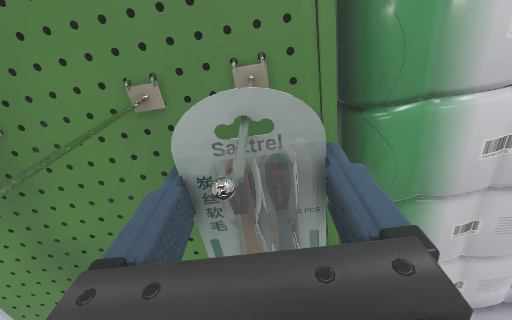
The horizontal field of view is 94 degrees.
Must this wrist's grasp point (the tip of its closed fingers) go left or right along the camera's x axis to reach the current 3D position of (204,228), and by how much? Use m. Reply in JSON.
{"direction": "left", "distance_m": 0.034}

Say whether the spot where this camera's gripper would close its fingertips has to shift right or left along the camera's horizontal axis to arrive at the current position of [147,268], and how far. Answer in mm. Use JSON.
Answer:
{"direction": "left", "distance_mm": 31}

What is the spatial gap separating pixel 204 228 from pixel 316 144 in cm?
8.9

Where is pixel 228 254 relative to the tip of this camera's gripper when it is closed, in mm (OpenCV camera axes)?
(-20, 59, 15)

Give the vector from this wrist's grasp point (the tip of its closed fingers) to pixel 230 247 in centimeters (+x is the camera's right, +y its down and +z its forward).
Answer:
(-1.8, 5.2, 1.2)

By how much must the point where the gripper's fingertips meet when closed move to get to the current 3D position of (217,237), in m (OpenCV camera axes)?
(-0.026, 0.044, 0.007)

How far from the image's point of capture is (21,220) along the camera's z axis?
30.0 cm

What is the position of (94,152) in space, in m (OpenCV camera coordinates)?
(-0.171, -0.008, 0.254)

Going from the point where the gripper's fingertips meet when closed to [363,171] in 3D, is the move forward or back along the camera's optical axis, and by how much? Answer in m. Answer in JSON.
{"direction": "back", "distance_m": 0.045}

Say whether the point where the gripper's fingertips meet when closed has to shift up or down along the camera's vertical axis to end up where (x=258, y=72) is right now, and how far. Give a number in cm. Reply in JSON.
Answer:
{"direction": "up", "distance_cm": 8.5}

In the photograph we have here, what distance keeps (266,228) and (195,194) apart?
0.166 ft

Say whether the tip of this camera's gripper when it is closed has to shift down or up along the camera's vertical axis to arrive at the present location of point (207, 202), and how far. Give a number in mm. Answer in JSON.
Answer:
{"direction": "down", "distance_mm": 18}

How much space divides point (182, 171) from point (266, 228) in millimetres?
65

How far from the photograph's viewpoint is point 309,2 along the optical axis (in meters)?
0.19

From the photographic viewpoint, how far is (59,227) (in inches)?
11.97

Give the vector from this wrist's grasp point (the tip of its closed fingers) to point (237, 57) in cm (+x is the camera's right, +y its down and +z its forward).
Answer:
(-1.6, -9.7, 5.6)

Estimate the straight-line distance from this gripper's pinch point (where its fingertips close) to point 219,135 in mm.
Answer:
103

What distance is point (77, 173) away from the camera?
0.27 metres

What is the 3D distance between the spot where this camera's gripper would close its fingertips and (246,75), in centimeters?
10.3

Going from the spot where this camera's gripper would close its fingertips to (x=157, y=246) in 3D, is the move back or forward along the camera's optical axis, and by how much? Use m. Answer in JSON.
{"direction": "back", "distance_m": 0.053}
